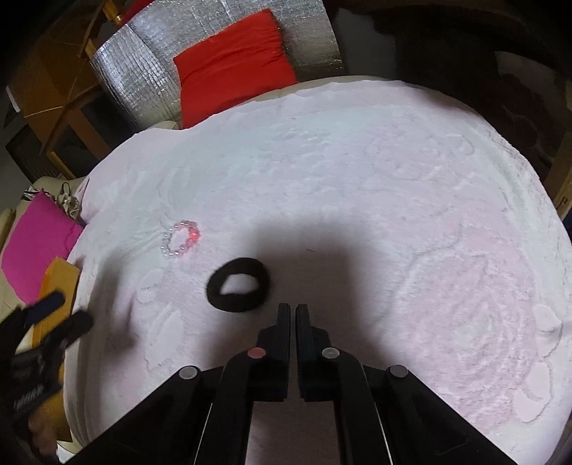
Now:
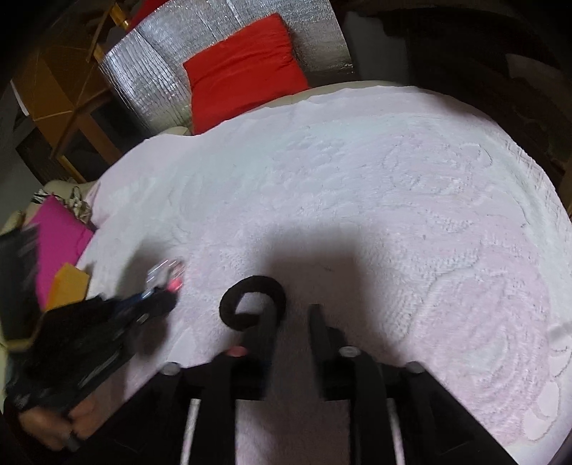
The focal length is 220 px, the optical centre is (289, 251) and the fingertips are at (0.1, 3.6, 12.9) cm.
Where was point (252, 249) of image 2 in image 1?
[238, 233]
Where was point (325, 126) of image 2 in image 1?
[312, 117]
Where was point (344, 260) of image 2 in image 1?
[326, 242]
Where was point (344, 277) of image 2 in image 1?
[326, 258]
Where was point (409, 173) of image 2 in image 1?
[391, 160]
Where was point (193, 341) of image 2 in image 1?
[182, 324]
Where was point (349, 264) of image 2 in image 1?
[331, 245]
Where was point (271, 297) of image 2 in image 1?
[257, 278]
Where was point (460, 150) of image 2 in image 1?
[442, 140]
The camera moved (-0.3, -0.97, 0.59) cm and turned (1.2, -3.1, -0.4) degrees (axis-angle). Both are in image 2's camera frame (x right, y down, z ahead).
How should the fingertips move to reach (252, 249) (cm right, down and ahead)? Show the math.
Same point in image 1: (238, 233)
Lens distortion: small
Without the rotation = (238, 233) rotated by (-1.2, 3.1, 0.4) degrees = (251, 237)
Disparity in y = 237 - 249 = -12 px
Pixels from centre = 237 - 251 = -14 px
Depth = (focal length * move down - pixels from centre * move ahead) / disparity = (220 * (-0.97) - (-14) * 0.59) / (-12) = (-213.4 - (-8.26)) / (-12) = -205.14 / (-12) = 17.1 cm
Right of the camera = (x - centre x) * depth / focal length = (252 - 289) * 17.1 / 220 = -2.9 cm
Down from the camera = (y - centre y) * depth / focal length = (249 - 251) * 17.1 / 220 = -0.2 cm
Offset = (right, down, depth) - fingertips = (-2.9, -0.2, 17.1) - (0.1, 3.6, 12.9) = (-3.0, -3.8, 4.2) cm
Between the fingers? no
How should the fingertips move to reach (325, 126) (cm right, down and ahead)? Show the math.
Same point in image 1: (312, 117)
Lens distortion: too large to triangulate
Depth ≈ 24.8 cm
Right of the camera ≈ 4.7 cm
Down from the camera ≈ -16.2 cm
Offset = (right, down, depth) - fingertips = (4.7, -16.2, 24.8) - (0.1, 3.6, 12.9) = (4.6, -19.8, 11.9) cm
Between the fingers? no
